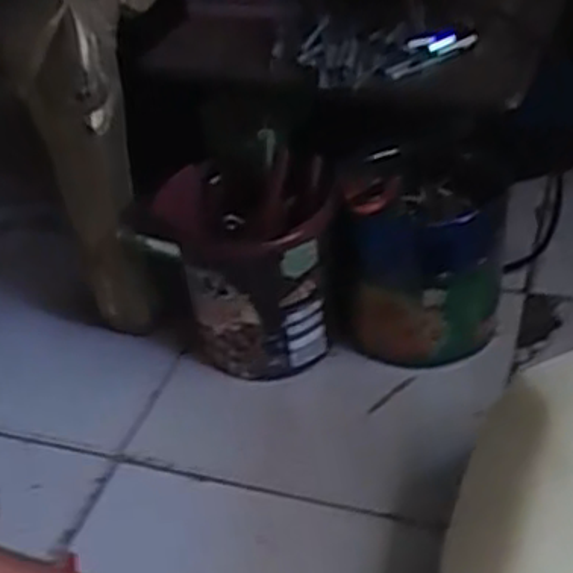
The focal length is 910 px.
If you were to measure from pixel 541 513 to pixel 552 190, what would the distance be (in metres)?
0.56

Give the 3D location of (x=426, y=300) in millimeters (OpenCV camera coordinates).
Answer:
(120, 12, 779)

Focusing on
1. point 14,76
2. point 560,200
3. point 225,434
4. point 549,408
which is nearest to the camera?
point 549,408

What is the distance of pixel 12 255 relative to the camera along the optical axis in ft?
3.54

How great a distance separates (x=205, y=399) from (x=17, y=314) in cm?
21.6

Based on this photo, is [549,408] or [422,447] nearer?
[549,408]

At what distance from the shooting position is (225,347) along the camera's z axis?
814mm

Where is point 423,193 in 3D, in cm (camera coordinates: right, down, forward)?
(12.1, -8.2, 80.8)

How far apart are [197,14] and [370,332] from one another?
328 mm

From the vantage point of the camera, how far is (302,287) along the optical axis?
76.9 centimetres

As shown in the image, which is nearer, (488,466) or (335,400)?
(488,466)

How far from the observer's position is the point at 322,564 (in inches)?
27.53

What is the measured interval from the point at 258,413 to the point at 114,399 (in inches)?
5.12

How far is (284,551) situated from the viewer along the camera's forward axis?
702 millimetres

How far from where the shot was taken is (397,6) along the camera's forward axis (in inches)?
30.55

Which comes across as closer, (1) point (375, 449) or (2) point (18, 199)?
(1) point (375, 449)

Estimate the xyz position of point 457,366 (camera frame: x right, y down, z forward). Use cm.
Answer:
(15.4, 7.2, 82.0)

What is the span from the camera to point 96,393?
0.82 m

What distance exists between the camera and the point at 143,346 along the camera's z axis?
2.821 feet

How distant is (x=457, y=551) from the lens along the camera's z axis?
55.3cm

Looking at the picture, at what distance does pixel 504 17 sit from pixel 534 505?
0.44 meters

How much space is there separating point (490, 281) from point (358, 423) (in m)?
0.17

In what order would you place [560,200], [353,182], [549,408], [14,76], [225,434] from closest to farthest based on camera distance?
1. [549,408]
2. [14,76]
3. [225,434]
4. [353,182]
5. [560,200]
